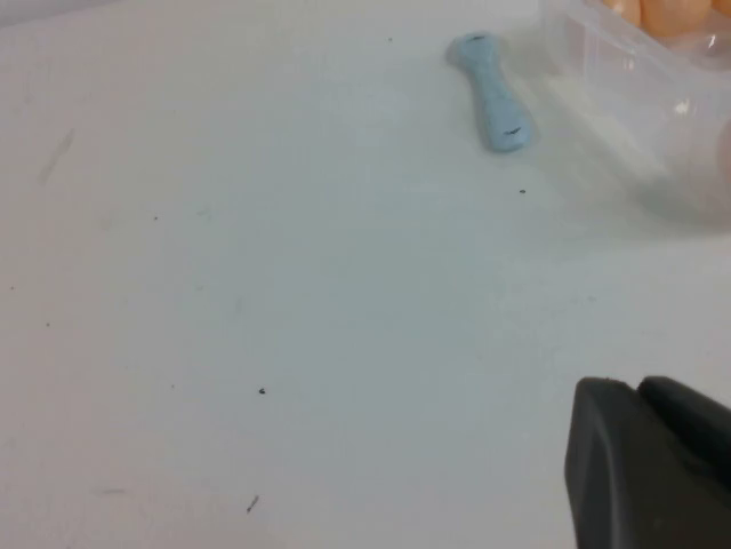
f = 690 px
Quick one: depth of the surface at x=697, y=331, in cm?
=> 27.8 cm.
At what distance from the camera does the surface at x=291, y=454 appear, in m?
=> 0.268 m.
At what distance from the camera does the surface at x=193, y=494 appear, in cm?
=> 26.2 cm.
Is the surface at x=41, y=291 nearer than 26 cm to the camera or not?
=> No.
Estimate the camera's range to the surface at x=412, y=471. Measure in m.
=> 0.253 m.
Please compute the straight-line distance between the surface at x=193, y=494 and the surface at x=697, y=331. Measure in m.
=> 0.205 m.
